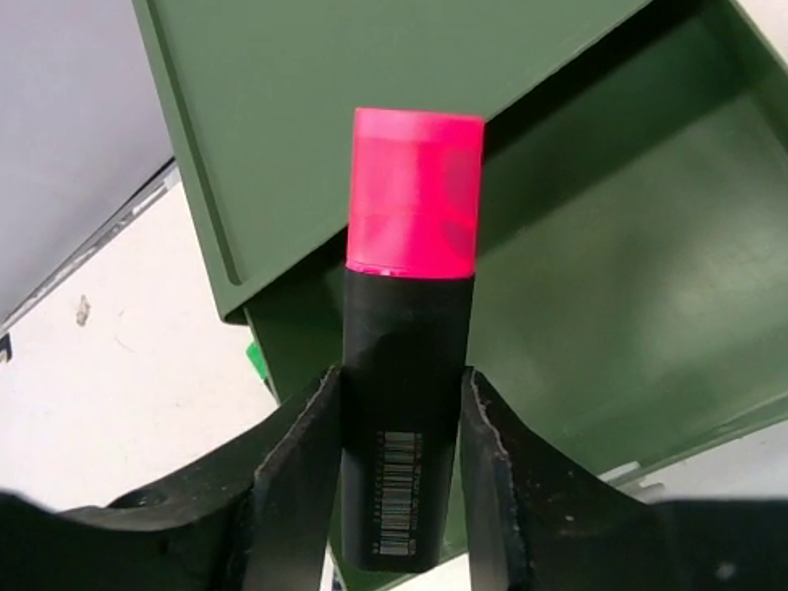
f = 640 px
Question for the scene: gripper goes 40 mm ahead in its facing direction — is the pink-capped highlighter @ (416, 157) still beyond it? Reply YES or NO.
NO
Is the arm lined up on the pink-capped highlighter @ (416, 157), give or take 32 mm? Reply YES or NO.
NO
